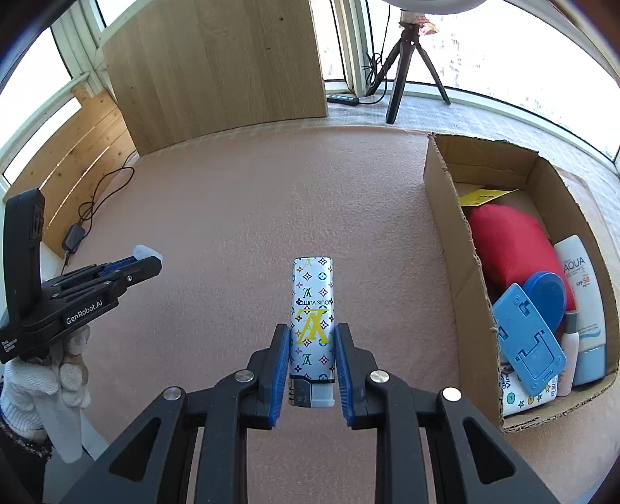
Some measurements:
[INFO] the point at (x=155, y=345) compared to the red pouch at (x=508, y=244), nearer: the red pouch at (x=508, y=244)
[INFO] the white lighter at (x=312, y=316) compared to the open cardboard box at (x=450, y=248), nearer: the white lighter
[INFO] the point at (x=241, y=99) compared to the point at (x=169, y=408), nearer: the point at (x=169, y=408)
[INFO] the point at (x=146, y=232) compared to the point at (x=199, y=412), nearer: the point at (x=199, y=412)
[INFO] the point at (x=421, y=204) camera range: 229 mm
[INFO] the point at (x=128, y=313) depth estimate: 235 mm
